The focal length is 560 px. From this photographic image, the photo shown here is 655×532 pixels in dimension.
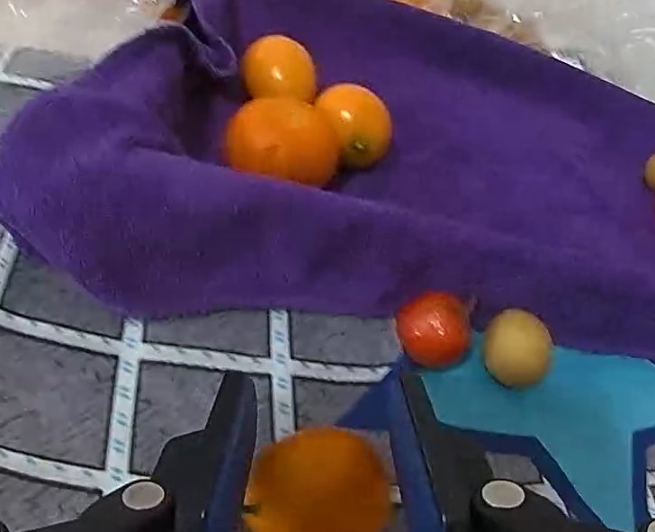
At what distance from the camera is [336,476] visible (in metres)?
0.11

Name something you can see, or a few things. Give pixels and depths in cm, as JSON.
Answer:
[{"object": "blue star", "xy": [567, 436], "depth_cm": 16.7}, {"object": "red fruit", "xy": [434, 329], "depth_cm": 16.0}]

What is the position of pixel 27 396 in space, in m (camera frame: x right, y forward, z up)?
(-0.075, 0.122, -0.033)

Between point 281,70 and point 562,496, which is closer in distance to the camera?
point 562,496

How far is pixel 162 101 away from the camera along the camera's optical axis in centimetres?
16.8

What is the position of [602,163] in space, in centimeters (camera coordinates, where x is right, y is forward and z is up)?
(17.3, 31.3, 6.3)

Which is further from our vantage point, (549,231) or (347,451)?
(549,231)

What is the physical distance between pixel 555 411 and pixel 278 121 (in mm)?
136

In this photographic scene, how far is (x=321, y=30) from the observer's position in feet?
0.96

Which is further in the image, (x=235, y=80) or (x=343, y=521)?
(x=235, y=80)

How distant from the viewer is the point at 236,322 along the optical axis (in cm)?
16.0

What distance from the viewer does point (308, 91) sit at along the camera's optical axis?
0.728 ft

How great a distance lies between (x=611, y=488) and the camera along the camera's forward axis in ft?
0.51

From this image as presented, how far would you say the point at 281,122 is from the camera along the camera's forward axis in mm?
181

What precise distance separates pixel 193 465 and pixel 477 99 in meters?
0.28

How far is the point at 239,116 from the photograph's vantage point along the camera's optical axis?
0.18 metres

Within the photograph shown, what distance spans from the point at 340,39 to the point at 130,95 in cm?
17.5

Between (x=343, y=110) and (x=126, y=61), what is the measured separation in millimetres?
82
